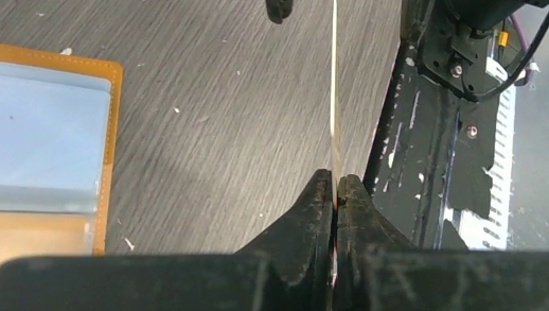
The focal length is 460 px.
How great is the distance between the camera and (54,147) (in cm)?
23.2

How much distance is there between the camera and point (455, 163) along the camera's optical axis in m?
0.347

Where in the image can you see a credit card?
[333, 58]

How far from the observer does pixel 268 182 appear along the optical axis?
0.924ft

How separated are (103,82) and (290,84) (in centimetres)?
11.8

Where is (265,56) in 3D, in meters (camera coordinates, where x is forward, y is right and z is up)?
(0.311, -0.005, 0.067)

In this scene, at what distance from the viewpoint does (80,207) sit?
0.752 feet

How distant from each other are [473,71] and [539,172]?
111mm

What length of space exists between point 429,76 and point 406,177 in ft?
0.326

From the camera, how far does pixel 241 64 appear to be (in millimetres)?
302

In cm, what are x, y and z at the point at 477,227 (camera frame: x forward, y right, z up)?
(33.4, 15.5, -5.5)

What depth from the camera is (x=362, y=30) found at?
14.17 inches

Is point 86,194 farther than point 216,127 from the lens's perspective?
No

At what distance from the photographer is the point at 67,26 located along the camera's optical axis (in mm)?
264

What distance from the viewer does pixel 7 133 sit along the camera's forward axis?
0.741 feet

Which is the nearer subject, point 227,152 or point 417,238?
point 227,152

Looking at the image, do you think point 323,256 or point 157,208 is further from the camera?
point 157,208

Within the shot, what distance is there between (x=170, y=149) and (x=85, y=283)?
233 millimetres
